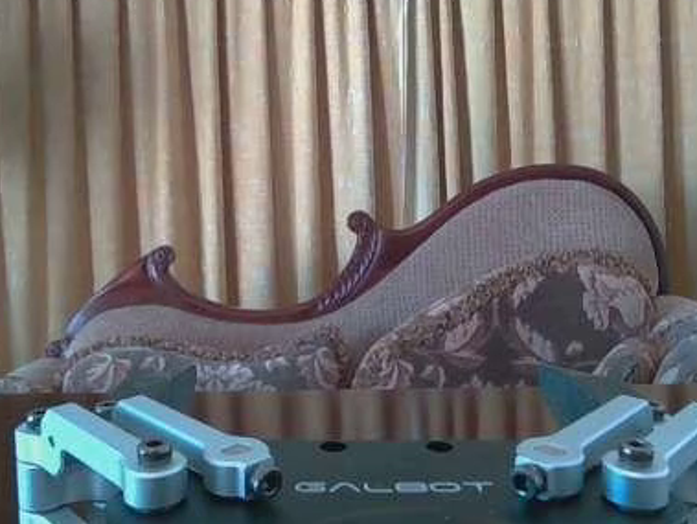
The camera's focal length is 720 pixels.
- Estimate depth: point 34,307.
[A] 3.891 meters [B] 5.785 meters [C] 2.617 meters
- [C] 2.617 meters
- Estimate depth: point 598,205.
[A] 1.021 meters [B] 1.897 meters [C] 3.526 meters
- [B] 1.897 meters
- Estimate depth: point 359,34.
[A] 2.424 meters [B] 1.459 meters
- [A] 2.424 meters
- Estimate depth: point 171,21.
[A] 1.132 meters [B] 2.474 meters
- [B] 2.474 meters
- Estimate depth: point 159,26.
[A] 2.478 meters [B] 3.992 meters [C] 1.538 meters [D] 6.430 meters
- [A] 2.478 meters
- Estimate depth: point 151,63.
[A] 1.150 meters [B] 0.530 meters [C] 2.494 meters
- [C] 2.494 meters
